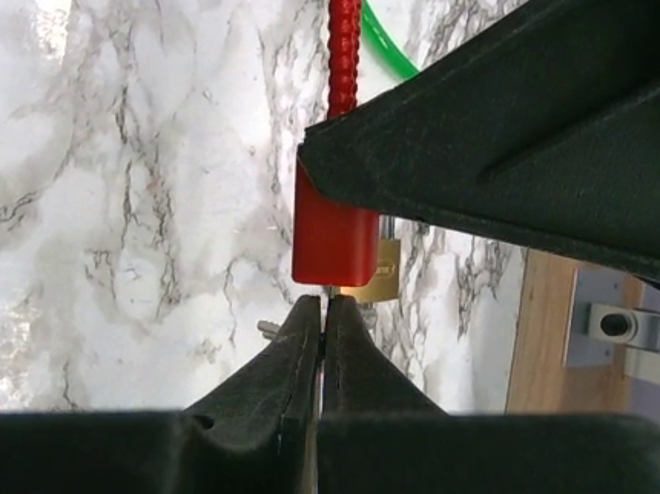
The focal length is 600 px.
Operator: How far is point (386, 298) from where the picture was taken?
Robot: 44.0 cm.
Operator: Measured from the camera, is point (528, 401) farther than point (157, 72)?
Robot: Yep.
Operator: Let me know the depth of point (643, 210).
Robot: 10.8 cm.
Operator: what depth is point (270, 181) at
Robot: 39.0 cm.
Operator: Point (183, 98) — depth?
Robot: 34.9 cm.
Operator: How far away does point (129, 427) sit from the point where this was shot?
Robot: 3.5 cm.
